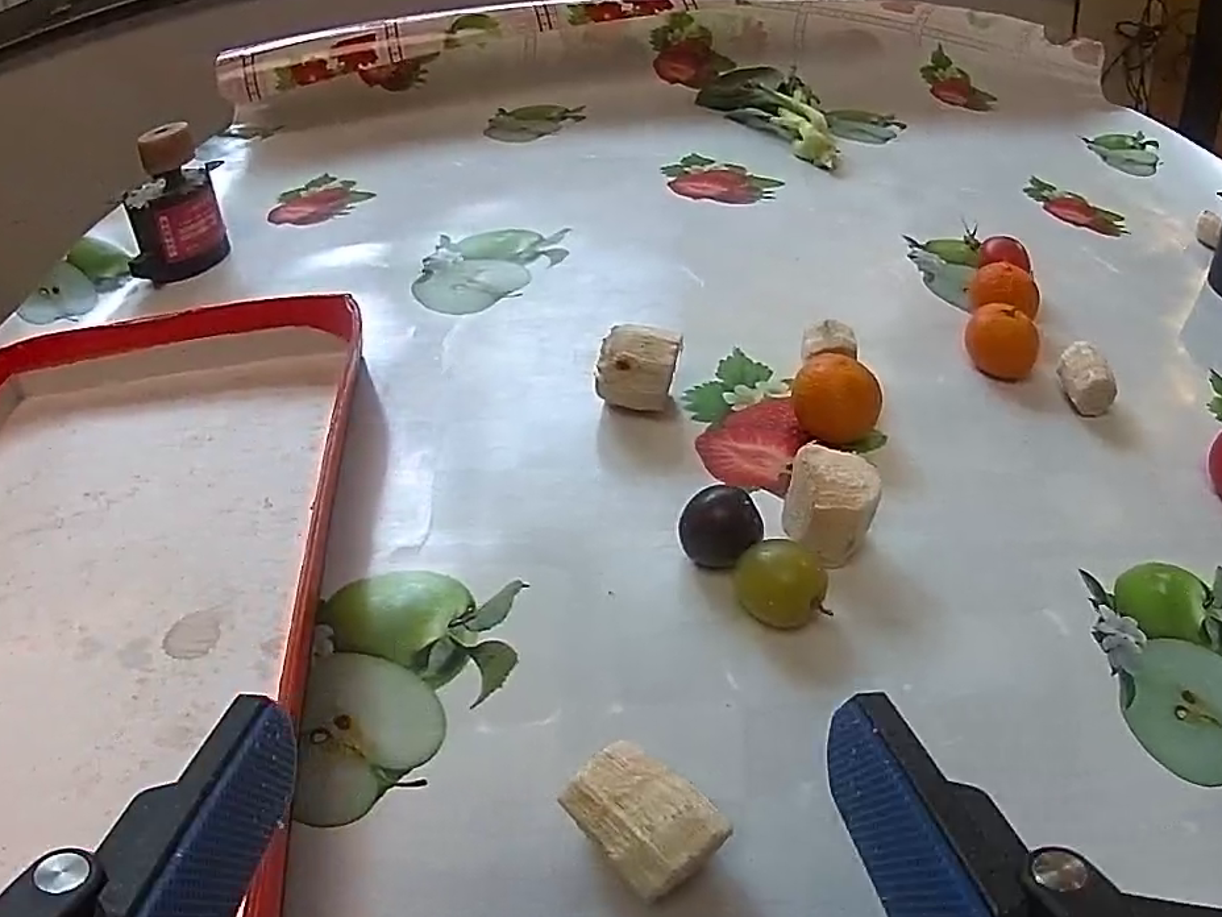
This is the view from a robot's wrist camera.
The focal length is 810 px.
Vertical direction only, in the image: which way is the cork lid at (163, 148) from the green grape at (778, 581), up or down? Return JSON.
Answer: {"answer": "up"}
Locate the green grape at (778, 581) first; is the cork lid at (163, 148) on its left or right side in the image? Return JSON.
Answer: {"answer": "left"}
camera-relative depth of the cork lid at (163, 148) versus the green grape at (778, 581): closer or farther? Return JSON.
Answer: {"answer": "farther"}
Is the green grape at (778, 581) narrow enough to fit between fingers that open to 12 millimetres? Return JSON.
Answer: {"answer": false}
